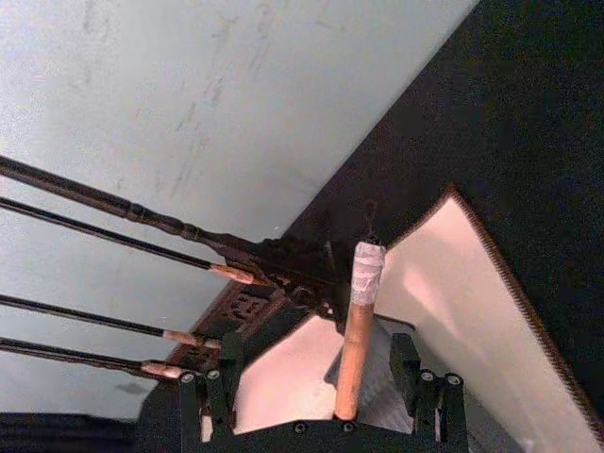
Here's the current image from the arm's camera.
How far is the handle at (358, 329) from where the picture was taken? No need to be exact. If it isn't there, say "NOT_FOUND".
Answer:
roughly 20 cm
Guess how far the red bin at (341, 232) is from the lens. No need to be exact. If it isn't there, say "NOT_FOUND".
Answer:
NOT_FOUND
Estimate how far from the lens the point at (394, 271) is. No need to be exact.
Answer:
roughly 31 cm
